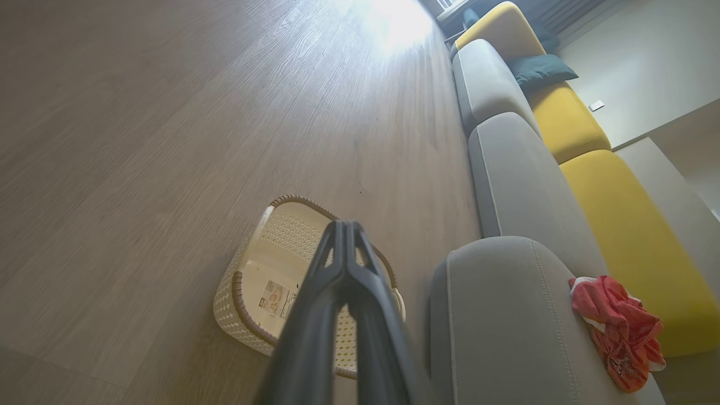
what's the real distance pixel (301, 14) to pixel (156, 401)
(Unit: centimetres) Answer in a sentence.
The actual distance between pixel (301, 14) and pixel (156, 401) is close to 124.4 cm.
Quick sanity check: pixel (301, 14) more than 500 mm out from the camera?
yes
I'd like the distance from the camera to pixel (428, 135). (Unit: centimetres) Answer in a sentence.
The range from the camera to pixel (428, 135) is 145.7 cm.
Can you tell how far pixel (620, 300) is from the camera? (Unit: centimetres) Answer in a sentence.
Relative to the camera, pixel (620, 300) sits at a depth of 58.2 cm.
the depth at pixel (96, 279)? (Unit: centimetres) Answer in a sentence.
Measured from the camera, pixel (96, 279) is 37.4 cm away.
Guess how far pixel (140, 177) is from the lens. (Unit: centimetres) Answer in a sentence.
Looking through the camera, pixel (140, 177) is about 47.0 cm away.
